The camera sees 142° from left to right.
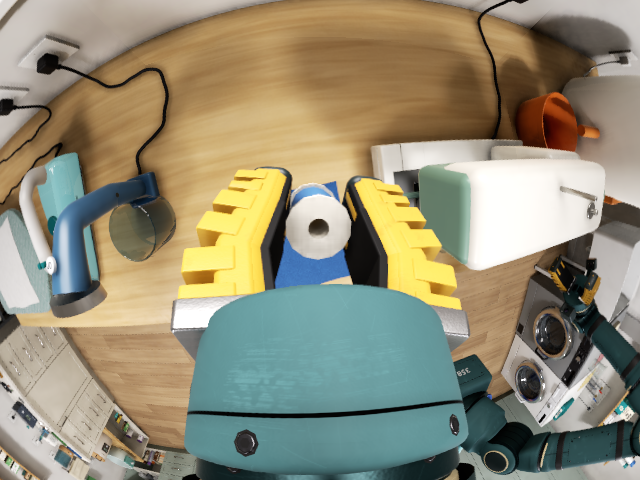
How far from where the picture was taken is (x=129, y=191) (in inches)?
12.41

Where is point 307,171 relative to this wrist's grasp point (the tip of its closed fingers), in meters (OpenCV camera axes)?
(-0.019, -0.098, 0.291)

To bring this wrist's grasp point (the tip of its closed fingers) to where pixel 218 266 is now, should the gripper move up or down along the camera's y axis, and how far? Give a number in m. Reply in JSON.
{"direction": "down", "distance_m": 0.020}

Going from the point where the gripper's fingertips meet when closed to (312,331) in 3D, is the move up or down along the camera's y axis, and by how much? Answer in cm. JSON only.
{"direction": "down", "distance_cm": 2.7}

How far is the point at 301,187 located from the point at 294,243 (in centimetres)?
4.3

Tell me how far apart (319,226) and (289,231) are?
0.87 inches

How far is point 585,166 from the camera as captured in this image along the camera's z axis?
0.189 metres

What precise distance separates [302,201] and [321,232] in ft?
0.063

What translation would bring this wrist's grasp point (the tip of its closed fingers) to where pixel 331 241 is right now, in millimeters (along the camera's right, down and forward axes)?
(6, 13, -7)

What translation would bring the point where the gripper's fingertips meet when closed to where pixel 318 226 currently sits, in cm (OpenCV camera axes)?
(0.1, 0.6, 0.8)

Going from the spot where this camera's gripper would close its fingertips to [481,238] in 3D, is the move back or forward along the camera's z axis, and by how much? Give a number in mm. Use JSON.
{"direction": "forward", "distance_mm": 81}

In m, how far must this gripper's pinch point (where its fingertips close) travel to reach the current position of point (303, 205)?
0.015

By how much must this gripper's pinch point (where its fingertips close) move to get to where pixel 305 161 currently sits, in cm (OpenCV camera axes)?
(-2.2, -11.4, 28.5)

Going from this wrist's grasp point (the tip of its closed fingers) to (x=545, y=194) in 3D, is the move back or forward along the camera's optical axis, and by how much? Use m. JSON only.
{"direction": "forward", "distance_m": 0.071}

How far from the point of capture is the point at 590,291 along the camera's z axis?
0.840 ft

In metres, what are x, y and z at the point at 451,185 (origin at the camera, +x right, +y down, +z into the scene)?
(0.121, -0.050, 0.213)

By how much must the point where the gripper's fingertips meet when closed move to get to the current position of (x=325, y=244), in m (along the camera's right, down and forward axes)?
(0.004, 0.014, -0.007)

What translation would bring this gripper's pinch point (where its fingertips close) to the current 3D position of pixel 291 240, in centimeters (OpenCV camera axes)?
(-1.1, 1.3, -0.9)

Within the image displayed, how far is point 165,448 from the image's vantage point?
212.4cm

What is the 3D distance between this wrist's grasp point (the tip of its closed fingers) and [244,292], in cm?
6.3
